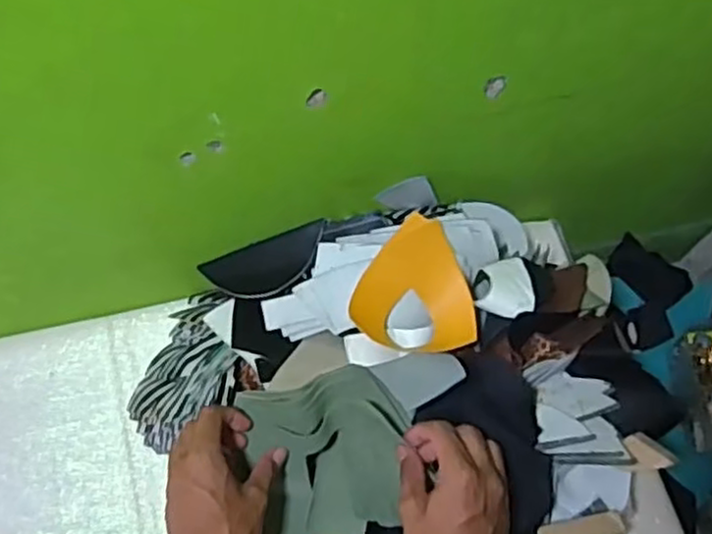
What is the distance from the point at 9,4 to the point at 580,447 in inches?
21.11

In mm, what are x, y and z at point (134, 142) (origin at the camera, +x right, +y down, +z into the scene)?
(-172, -96, 552)

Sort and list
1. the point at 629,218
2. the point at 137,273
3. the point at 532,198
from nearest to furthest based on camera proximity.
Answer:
the point at 137,273 < the point at 532,198 < the point at 629,218

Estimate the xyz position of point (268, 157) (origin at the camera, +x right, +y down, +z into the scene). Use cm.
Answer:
(-7.5, -9.3, 61.5)

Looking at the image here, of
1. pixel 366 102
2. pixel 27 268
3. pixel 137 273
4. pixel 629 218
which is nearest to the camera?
pixel 366 102

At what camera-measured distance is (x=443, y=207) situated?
2.463ft

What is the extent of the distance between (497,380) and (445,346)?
51mm

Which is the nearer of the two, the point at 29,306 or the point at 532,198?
the point at 29,306

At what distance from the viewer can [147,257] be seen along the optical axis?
70.9 cm

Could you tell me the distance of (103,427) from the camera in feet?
2.443

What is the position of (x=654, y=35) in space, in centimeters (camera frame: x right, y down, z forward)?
(23.4, -18.3, 61.1)

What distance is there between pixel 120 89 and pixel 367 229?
0.275 m

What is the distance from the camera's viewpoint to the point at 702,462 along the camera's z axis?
886 mm

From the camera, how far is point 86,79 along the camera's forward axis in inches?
19.11

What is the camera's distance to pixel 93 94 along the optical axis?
500mm

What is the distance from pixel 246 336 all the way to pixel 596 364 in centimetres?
31.4

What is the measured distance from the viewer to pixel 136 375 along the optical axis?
769 mm

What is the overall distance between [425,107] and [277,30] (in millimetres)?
178

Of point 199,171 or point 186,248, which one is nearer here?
point 199,171

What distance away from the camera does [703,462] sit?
88.6cm

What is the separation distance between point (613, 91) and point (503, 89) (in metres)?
0.115

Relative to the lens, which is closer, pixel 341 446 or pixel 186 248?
pixel 341 446

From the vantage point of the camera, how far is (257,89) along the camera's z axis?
1.737 ft
